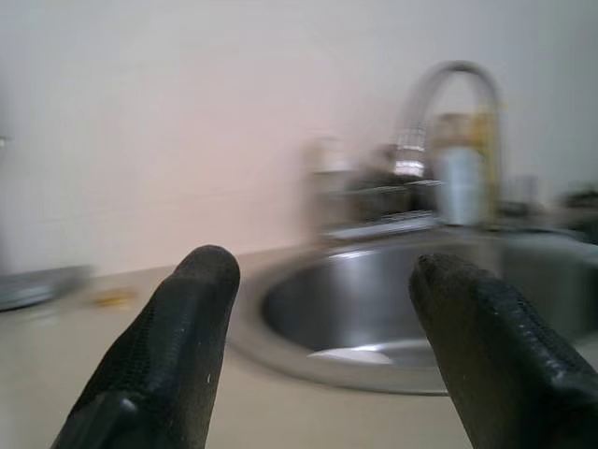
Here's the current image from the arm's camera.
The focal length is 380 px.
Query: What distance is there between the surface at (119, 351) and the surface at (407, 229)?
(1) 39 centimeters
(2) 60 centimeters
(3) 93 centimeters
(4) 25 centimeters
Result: (2)
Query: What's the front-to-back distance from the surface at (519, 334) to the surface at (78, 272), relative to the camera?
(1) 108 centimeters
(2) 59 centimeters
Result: (2)
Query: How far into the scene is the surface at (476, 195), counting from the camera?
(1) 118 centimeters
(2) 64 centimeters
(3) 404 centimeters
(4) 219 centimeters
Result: (2)
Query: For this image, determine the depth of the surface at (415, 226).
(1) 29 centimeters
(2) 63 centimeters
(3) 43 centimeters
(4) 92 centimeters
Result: (2)
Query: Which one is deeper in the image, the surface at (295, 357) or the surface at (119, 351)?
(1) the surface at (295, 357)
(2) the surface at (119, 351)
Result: (1)
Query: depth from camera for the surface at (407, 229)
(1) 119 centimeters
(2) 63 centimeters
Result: (2)
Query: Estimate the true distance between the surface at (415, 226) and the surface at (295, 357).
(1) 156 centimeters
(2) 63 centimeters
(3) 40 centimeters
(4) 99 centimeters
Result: (3)
